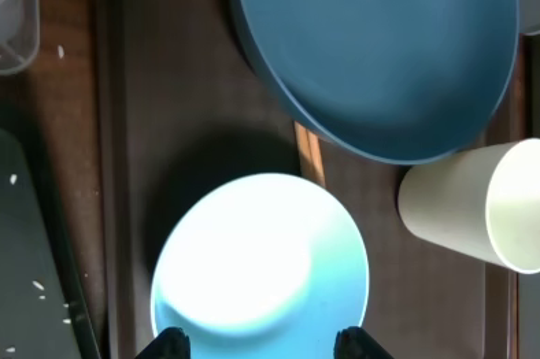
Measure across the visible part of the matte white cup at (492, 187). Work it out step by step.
Physical size ≈ 6.6 cm
Endpoints: (470, 255), (507, 144)
Apparent size = √((507 - 470)² + (255 - 144)²) = 117 px
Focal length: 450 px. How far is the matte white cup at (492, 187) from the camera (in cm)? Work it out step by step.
Depth = focal length × physical size / apparent size = 450 × 6.6 / 117 = 25.4 cm
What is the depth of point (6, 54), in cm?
21.0
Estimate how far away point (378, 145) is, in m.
0.265
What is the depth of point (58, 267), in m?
0.227
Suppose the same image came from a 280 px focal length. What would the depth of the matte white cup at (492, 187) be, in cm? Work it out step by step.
Depth = focal length × physical size / apparent size = 280 × 6.6 / 117 = 15.8 cm
